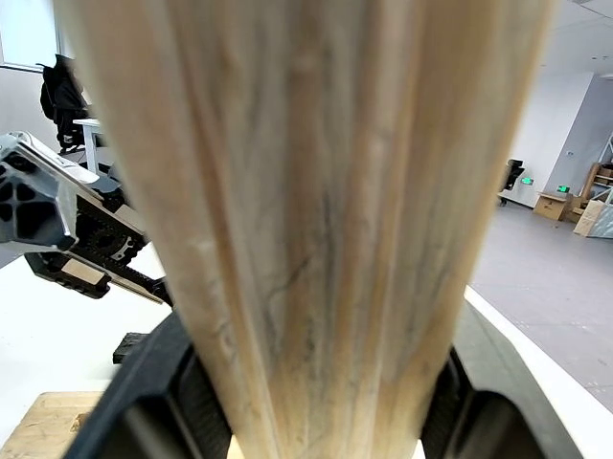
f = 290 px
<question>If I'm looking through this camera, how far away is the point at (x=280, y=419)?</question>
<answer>approx. 6.7 centimetres</answer>
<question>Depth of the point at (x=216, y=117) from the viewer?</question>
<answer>approx. 4.4 centimetres</answer>
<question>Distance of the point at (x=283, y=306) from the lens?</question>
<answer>approx. 5.6 centimetres</answer>
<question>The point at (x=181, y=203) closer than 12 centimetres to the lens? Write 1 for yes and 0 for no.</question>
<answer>1</answer>
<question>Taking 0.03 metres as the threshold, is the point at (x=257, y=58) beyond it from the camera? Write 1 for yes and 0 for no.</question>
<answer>1</answer>
